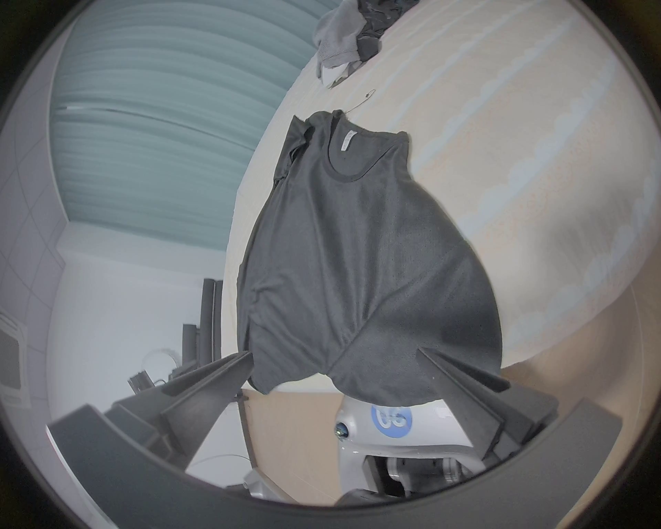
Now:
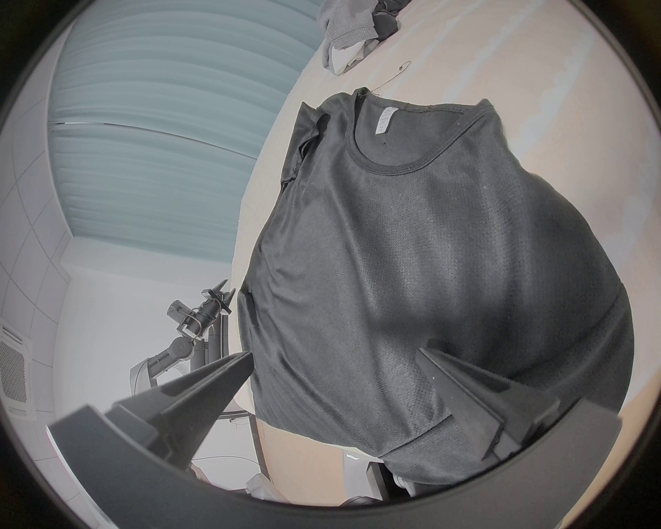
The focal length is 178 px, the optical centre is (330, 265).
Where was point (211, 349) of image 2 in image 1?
[203, 335]
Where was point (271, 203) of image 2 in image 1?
[264, 196]
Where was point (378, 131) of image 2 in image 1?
[342, 149]
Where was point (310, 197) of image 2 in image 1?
[295, 194]
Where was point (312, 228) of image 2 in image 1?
[294, 218]
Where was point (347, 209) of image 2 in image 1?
[317, 205]
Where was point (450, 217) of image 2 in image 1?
[369, 211]
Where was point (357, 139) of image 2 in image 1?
[329, 153]
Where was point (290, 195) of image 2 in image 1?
[281, 190]
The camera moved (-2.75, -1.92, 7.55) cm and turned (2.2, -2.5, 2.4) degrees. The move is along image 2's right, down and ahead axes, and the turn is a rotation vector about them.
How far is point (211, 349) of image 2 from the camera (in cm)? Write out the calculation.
Same point in image 1: (203, 335)
Lens distortion: too large to triangulate
Depth ~ 178.4 cm
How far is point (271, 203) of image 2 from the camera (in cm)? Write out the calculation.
Same point in image 1: (264, 196)
Lens distortion: small
Corrected for the turn = (264, 196) rotated by (-2.2, 2.5, -2.4) degrees = (271, 207)
Disparity in y = 207 - 203 = 4 px, too small to triangulate
Depth ~ 42.4 cm
